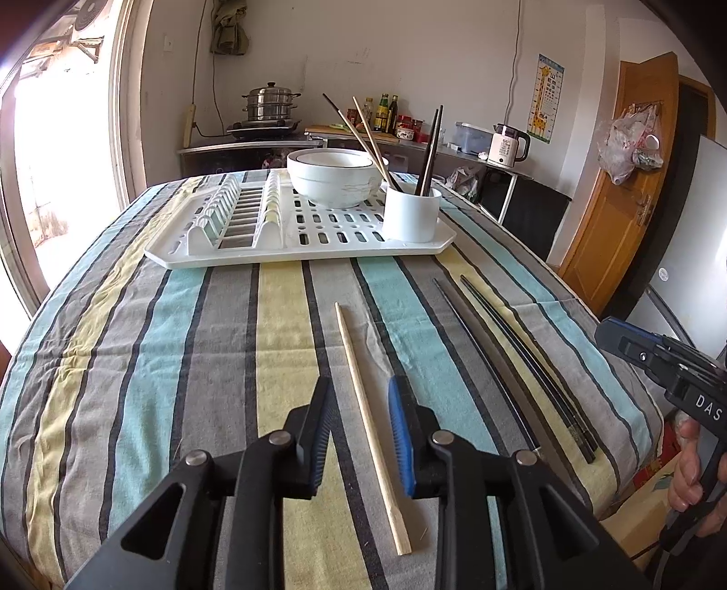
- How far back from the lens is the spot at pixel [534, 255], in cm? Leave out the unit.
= 39.7
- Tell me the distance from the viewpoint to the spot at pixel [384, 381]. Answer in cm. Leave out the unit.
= 18.7
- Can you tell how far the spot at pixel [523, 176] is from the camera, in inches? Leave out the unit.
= 45.7
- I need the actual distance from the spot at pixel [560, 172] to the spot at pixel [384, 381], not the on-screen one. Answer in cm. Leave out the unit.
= 231.0
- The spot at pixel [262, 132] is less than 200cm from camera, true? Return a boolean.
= true
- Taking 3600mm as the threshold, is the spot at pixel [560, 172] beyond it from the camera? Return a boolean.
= false
